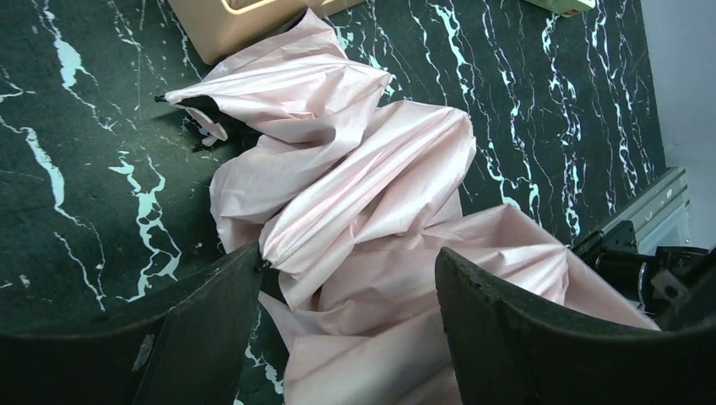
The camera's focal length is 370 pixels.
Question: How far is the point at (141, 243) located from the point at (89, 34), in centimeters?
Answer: 13.5 cm.

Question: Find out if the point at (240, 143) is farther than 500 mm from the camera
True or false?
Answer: False.

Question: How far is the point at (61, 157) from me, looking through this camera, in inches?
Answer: 8.7 in.

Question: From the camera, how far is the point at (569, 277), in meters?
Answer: 0.164 m.

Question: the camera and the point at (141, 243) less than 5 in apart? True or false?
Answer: False.

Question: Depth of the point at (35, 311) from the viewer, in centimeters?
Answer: 21.7 cm.

